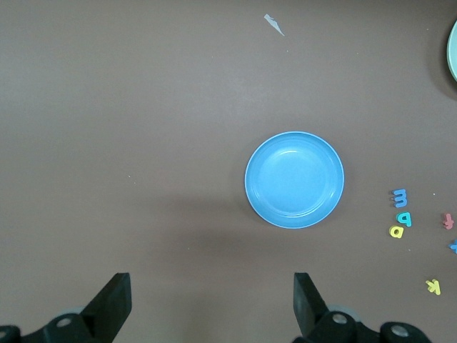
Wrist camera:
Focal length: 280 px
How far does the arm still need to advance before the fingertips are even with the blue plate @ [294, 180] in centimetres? approx. 40.6 cm
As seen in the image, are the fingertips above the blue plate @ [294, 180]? no
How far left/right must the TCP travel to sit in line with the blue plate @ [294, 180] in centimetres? 14.0 cm to the right
